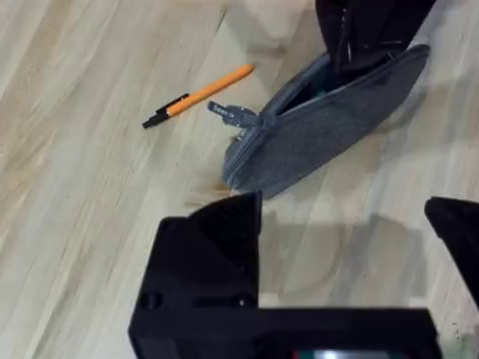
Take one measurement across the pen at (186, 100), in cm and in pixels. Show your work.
Physical span ~ 14.5 cm
Opposite edges: (142, 125), (251, 65)
Span in pixels = sqrt((251 - 142)**2 + (125 - 65)**2) = 124 px
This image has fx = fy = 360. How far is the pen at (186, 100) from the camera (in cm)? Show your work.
Distance = focal length * physical span / span in pixels = 360 * 14.5 / 124 = 42.1 cm
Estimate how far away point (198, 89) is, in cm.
43.2
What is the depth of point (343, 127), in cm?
35.9
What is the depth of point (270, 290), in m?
0.381
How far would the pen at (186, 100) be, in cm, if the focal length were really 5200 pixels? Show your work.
Distance = focal length * physical span / span in pixels = 5200 * 14.5 / 124 = 608.1 cm
